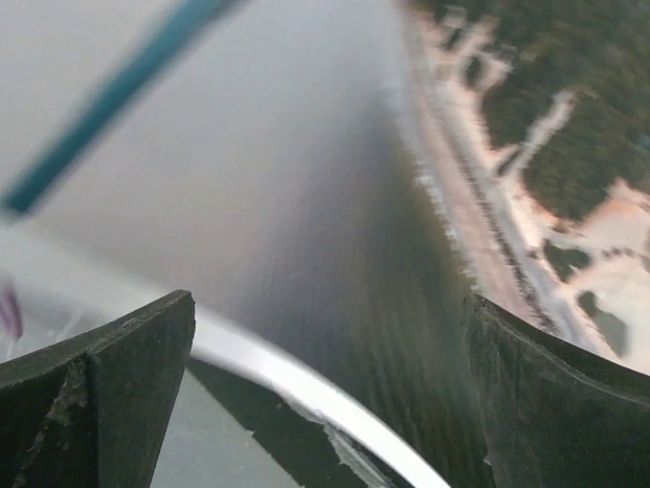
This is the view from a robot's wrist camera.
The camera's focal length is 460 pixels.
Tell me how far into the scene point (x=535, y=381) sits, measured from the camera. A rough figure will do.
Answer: Approximately 89 millimeters.
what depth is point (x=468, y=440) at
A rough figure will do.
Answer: Approximately 303 millimeters.
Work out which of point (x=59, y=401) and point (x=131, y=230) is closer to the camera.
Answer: Point (x=59, y=401).
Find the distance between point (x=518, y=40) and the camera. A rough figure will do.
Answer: Approximately 275 millimeters.
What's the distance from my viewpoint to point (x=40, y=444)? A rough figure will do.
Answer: Approximately 76 millimeters.
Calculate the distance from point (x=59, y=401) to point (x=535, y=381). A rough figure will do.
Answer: Approximately 89 millimeters.
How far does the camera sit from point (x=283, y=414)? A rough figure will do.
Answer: Approximately 338 millimeters.
